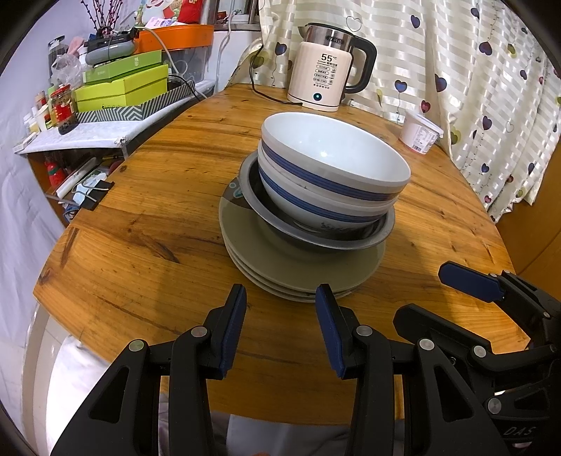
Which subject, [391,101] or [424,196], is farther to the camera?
[391,101]

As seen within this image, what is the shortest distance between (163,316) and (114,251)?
87 millimetres

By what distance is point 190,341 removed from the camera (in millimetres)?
71

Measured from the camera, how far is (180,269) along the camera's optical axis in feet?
0.55

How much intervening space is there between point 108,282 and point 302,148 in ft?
0.69

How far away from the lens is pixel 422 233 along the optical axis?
0.25 m

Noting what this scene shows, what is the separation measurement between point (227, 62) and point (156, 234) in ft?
2.33

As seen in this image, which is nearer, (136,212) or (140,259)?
(140,259)

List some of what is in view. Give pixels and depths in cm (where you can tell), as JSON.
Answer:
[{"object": "cream electric kettle", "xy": [324, 82], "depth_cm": 42.0}, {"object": "white lidded tub", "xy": [420, 133], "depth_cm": 40.3}, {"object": "side shelf", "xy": [87, 137]}, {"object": "wider grey metal bowl", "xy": [315, 240], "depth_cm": 12.4}, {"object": "pale striped curtain", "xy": [491, 87]}]

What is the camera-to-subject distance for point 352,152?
0.571 ft

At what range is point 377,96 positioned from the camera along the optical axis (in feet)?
1.81

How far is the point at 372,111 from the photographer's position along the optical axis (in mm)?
590

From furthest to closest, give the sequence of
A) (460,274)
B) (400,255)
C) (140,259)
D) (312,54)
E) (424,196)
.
(312,54) → (424,196) → (400,255) → (140,259) → (460,274)

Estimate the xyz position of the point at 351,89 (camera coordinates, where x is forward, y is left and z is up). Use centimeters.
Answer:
(47.0, -19.8, 39.9)

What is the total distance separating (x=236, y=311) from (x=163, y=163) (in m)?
0.25

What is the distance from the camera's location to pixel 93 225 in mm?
175

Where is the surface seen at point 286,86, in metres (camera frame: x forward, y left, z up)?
(0.582, -0.025, 0.484)

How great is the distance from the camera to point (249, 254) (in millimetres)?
146
